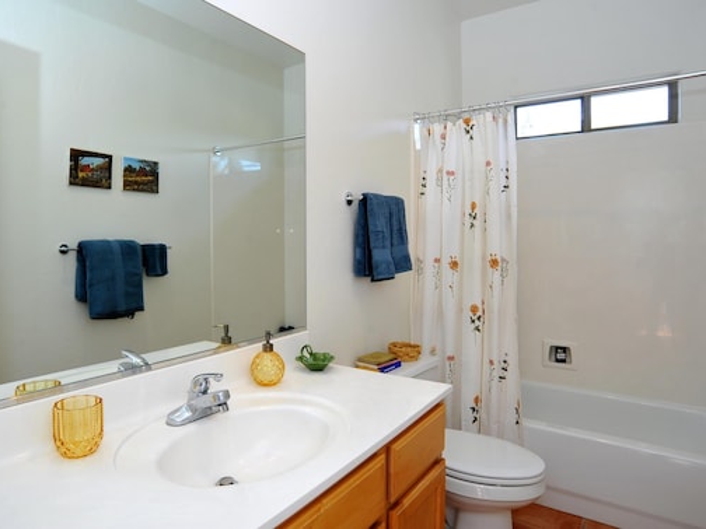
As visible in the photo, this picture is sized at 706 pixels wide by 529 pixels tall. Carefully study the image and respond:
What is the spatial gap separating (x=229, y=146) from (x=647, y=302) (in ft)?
8.04

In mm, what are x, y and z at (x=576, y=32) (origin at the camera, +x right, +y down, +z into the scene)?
(1349, -1408, 2724)

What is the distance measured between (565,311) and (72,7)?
2806 millimetres

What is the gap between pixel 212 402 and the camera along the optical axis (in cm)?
106

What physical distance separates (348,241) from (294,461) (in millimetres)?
1025

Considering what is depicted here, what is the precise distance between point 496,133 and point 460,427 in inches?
56.1

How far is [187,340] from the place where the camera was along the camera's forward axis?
122 cm

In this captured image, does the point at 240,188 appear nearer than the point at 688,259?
Yes

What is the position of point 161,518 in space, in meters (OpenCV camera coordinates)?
(-0.28, 0.37, 0.62)

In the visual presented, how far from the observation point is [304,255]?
1.64 meters

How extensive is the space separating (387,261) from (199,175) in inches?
36.1

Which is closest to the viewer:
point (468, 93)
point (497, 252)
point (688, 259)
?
point (497, 252)

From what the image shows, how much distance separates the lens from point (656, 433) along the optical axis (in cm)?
246

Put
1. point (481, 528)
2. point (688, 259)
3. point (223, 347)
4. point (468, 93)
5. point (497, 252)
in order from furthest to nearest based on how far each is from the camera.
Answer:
point (468, 93) → point (688, 259) → point (497, 252) → point (481, 528) → point (223, 347)

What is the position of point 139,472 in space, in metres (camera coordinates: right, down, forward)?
(-0.39, 0.38, 0.78)

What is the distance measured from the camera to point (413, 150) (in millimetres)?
2379

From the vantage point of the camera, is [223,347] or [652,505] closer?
[223,347]

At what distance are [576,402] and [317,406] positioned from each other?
84.4 inches

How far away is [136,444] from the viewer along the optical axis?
894mm

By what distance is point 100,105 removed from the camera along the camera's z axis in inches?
40.2

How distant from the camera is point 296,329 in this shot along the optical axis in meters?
1.59

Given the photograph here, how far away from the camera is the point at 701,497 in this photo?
1.85 metres
